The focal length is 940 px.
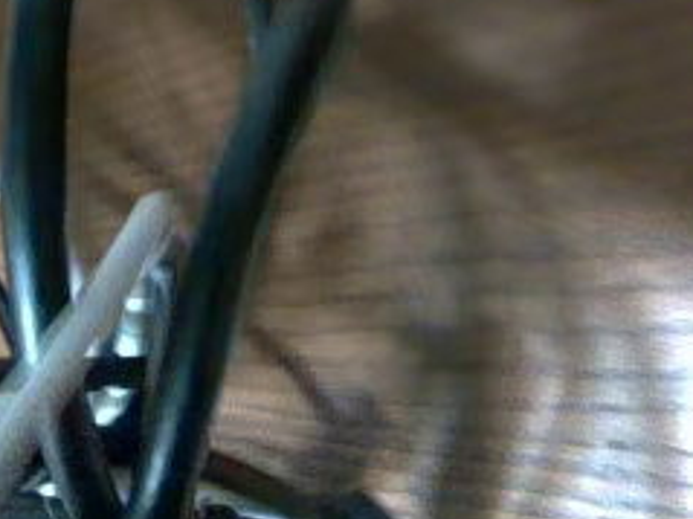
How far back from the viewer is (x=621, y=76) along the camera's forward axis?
120 millimetres

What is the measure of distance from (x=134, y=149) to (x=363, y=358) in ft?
0.196

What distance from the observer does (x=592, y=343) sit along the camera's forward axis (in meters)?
0.130

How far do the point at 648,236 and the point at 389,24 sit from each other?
44mm

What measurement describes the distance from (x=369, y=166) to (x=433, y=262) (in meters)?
0.017

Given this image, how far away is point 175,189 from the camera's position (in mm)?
170

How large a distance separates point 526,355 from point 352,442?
0.119 ft

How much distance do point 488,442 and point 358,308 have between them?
2.7cm

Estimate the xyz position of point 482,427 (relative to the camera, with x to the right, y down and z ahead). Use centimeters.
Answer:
(1.8, 2.4, 14.2)

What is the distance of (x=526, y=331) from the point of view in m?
0.135

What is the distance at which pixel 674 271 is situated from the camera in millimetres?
121

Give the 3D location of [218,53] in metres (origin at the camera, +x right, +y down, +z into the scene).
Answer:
(-0.021, -0.034, 0.156)

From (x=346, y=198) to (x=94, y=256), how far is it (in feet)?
0.219

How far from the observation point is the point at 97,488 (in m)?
0.086

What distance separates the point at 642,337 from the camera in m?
0.126

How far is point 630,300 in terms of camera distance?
0.412 feet

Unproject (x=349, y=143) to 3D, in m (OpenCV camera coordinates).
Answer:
(0.000, -0.017, 0.145)

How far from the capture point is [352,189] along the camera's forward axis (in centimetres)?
14.6
